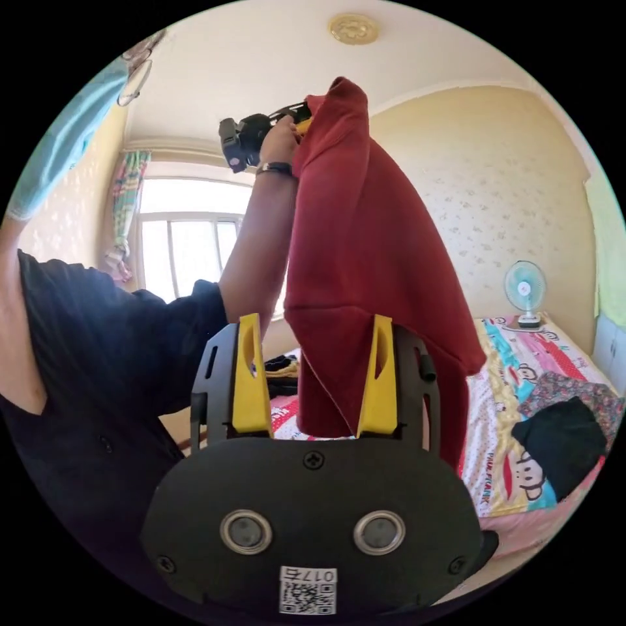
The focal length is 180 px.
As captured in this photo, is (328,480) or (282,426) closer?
(328,480)

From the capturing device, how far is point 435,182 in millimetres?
1311

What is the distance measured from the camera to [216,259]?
2080 mm

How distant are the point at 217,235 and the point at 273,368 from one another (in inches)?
76.82

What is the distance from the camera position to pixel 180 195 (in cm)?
174.3

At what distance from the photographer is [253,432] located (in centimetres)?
5.8

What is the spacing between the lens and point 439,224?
1459 millimetres

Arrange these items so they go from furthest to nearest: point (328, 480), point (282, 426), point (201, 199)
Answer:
point (201, 199) > point (282, 426) > point (328, 480)

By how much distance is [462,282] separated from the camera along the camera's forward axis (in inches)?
57.55

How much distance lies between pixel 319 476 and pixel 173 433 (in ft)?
7.34

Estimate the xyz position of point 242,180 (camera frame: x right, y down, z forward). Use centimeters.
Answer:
(-107.4, -209.2, 217.7)

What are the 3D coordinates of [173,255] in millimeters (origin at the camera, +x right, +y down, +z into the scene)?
(-1644, -735, 1701)

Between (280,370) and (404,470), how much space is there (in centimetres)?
127.5

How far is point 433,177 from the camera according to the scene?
129.5cm

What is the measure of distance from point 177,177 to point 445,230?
3254 mm

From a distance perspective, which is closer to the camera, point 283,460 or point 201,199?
point 283,460

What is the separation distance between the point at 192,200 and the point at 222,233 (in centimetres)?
69.0

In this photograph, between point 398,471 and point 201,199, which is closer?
point 398,471

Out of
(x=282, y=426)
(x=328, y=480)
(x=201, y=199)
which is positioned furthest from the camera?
(x=201, y=199)

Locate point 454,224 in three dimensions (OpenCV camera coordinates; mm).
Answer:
(1405, -934, 1346)

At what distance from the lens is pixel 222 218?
84.89 inches

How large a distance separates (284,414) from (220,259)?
2038 millimetres

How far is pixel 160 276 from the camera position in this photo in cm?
158.4
